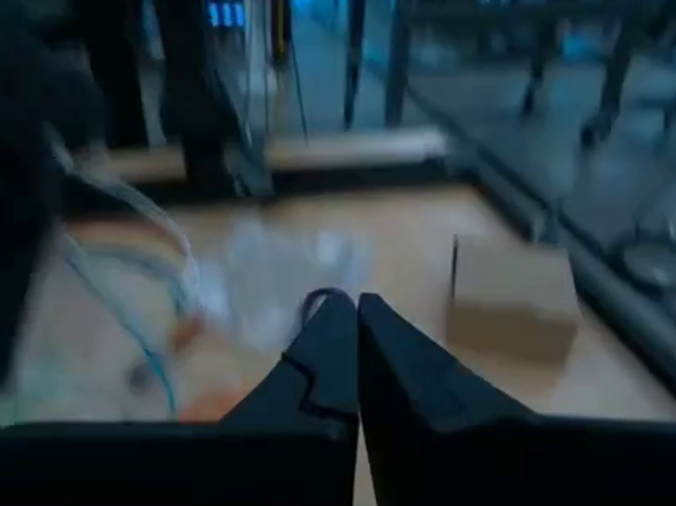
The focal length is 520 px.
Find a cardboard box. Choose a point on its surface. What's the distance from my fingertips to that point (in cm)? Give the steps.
Where the fingertips would meet: pixel (348, 318), depth ≈ 10.9 cm
Cardboard box: pixel (513, 305), depth ≈ 43.6 cm
Ahead = object depth − fingertip depth = 43.6 − 10.9 = 32.7 cm
Right of the fingertips ≈ 17.2 cm
Down from the fingertips ≈ 4.4 cm
Total distance = √(ahead² + right² + down²) = √(32.7² + 17.2² + 4.4²) = 37.2 cm
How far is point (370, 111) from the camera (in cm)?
299.7
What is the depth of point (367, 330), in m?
0.085
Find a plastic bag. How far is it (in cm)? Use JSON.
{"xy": [273, 265], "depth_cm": 56.0}
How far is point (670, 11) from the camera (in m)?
2.546
